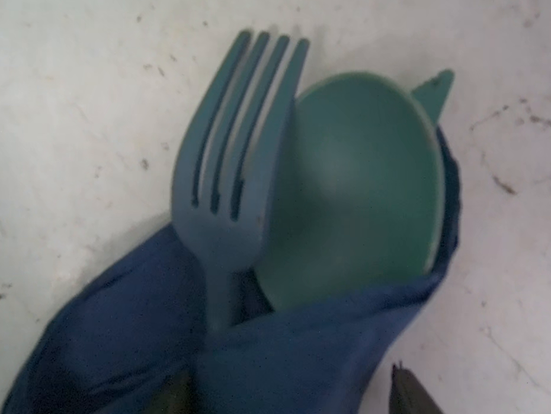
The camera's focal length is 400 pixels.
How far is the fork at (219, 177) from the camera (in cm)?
8.4
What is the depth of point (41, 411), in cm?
9.1
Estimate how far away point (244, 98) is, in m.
0.085
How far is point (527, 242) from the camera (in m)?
0.097
